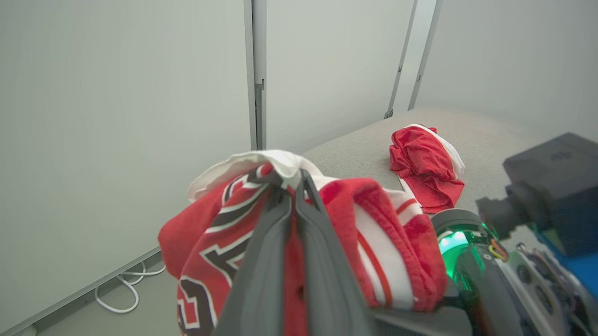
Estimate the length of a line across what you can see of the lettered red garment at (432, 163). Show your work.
Actual span ≈ 12.1 cm
Edges: (402, 185), (454, 149)
Span in the image = √((454 − 402)² + (185 − 149)²) = 63 px
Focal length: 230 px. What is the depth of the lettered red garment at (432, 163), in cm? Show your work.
Distance from the camera = focal length × actual span / span in the image = 230 × 12.1 / 63 = 44.2 cm
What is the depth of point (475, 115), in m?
0.91
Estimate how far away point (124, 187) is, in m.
0.53
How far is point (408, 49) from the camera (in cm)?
130.7
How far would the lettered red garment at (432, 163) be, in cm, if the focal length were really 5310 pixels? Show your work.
Distance from the camera = focal length × actual span / span in the image = 5310 × 12.1 / 63 = 1019.9 cm
